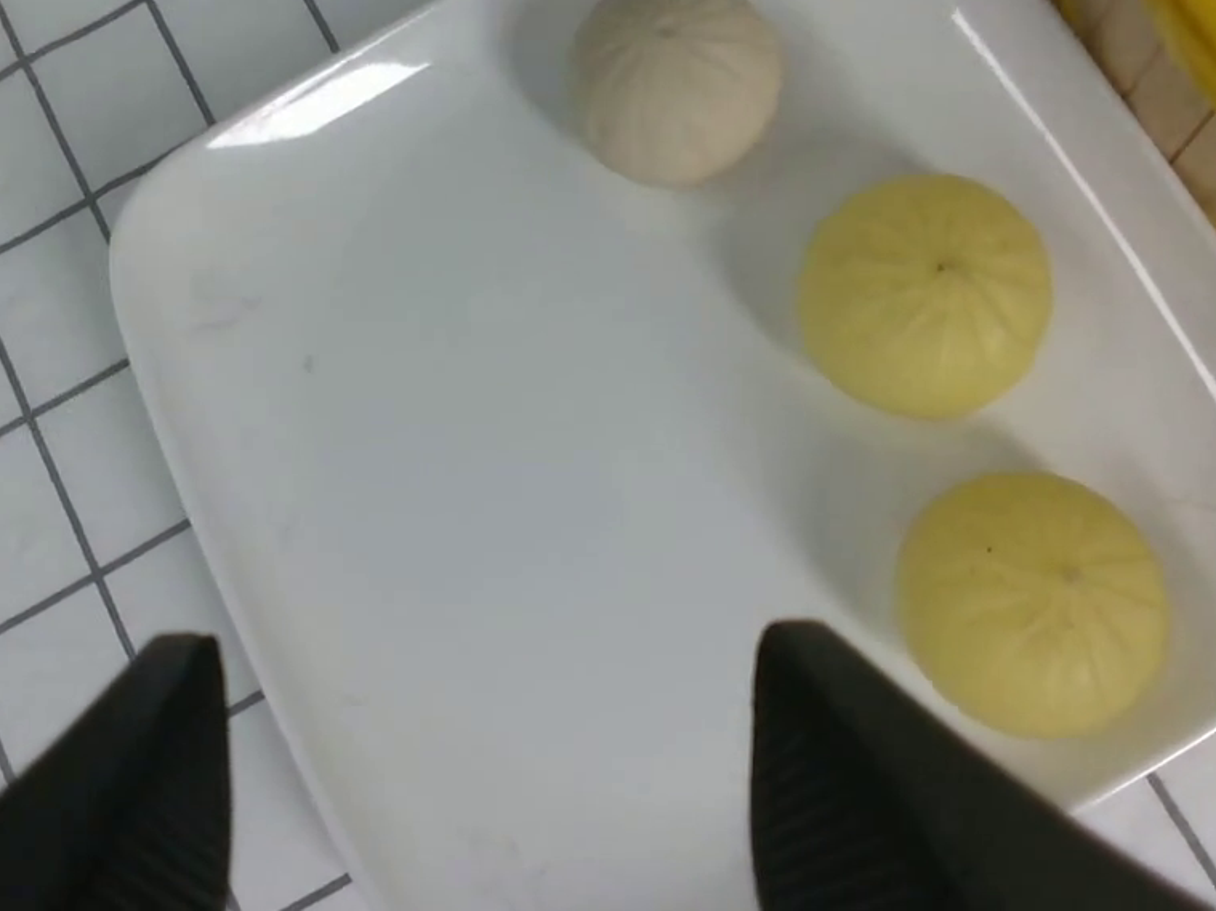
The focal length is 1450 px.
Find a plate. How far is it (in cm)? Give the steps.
Location: (491, 477)
Edges: (263, 687), (1172, 173)
Apparent size = √((1172 − 263)² + (687 − 173)²) = 1044 px
Physical size ≈ 24.6 cm
Depth = focal length × physical size ÷ apparent size = 1450 × 24.6 ÷ 1044 = 34.2 cm
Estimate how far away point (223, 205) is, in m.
0.393
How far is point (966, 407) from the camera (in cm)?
33.3
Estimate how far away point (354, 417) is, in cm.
38.1
